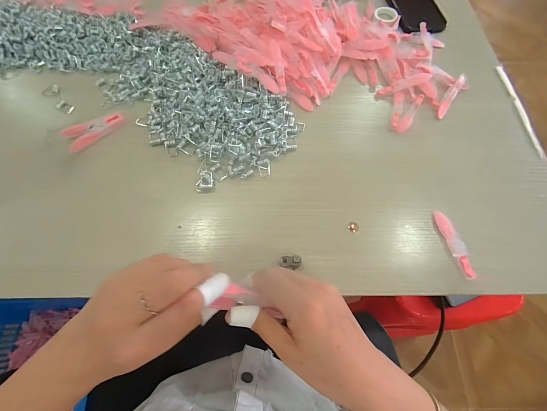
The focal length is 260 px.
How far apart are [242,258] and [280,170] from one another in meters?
0.121

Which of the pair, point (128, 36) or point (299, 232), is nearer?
point (299, 232)

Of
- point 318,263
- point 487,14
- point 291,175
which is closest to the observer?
point 318,263

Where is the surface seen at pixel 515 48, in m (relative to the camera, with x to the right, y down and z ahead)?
(1.435, -0.933, 1.552)

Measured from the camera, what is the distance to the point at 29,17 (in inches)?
16.07

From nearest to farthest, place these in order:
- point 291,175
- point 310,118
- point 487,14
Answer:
point 291,175 < point 310,118 < point 487,14

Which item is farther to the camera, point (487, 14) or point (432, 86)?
point (487, 14)

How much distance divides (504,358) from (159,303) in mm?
1208

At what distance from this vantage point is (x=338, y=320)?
0.195 meters

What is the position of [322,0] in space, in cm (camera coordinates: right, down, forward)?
(8.5, -36.1, 46.1)

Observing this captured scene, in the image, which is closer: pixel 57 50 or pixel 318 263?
pixel 318 263

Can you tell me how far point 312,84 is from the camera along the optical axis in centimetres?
37.4

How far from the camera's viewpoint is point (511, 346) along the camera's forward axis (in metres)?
0.895

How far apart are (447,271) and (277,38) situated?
37.0 cm

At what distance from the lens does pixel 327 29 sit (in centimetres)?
38.8

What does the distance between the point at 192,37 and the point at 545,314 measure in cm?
142.3

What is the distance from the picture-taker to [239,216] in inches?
12.13

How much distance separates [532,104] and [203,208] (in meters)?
1.939

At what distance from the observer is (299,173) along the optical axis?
13.05 inches

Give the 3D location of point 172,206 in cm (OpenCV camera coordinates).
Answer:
(-11.6, 0.1, 30.1)

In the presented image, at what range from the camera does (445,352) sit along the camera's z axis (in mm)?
884

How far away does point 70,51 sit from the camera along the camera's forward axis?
0.392 metres

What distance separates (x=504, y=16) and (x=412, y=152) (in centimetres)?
214.6
